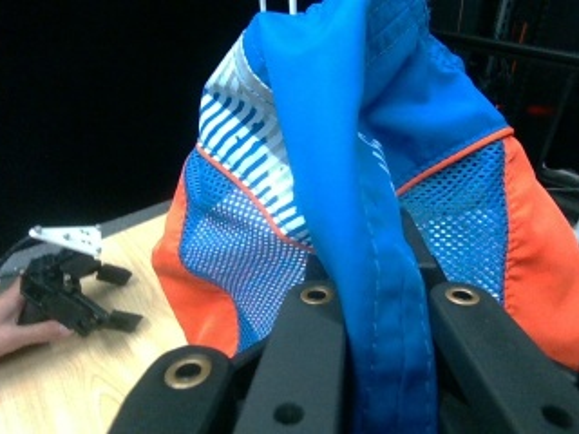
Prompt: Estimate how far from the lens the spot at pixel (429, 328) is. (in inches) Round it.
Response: 3

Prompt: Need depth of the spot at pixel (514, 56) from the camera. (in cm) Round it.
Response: 97

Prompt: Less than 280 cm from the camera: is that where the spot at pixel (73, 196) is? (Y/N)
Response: Y

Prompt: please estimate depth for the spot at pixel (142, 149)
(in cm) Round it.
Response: 137

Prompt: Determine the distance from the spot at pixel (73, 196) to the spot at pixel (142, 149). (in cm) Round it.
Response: 26

